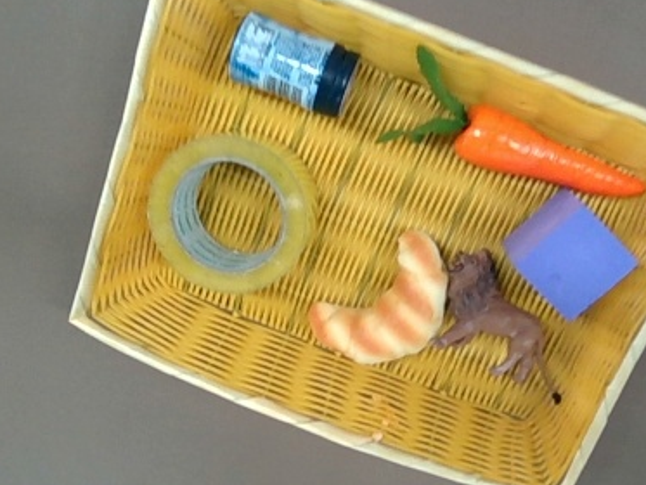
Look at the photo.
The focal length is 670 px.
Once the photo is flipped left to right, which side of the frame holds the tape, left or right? Right.
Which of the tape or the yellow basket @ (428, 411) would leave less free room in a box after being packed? The yellow basket.
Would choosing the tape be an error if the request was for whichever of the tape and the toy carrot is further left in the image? No.
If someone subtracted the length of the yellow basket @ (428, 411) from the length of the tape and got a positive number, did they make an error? Yes.
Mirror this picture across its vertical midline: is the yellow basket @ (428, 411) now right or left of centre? Left.
